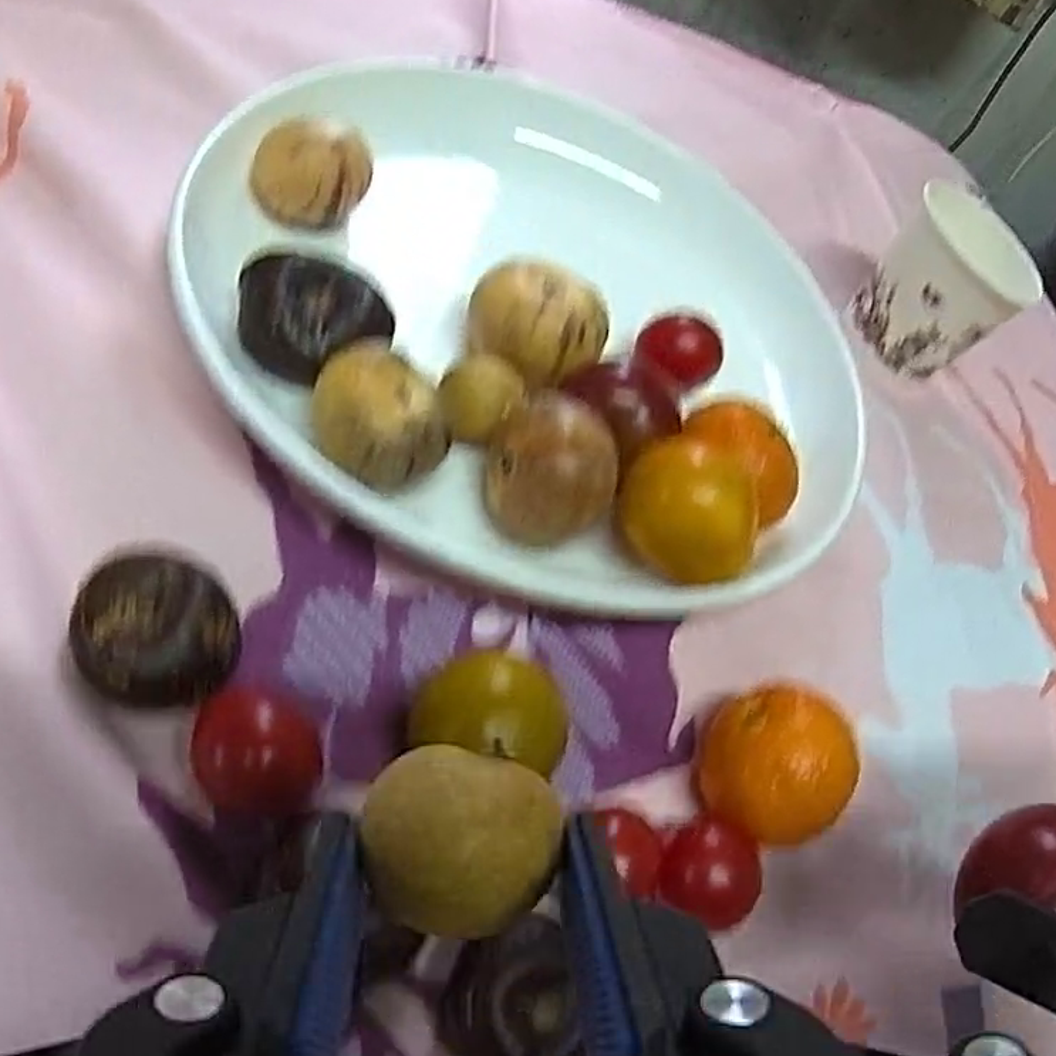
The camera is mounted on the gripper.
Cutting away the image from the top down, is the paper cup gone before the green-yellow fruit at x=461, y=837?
yes
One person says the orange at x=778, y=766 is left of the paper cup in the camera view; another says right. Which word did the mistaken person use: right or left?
right
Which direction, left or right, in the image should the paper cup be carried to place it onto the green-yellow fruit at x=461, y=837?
left
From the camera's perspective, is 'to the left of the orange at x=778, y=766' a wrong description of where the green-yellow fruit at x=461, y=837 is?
no
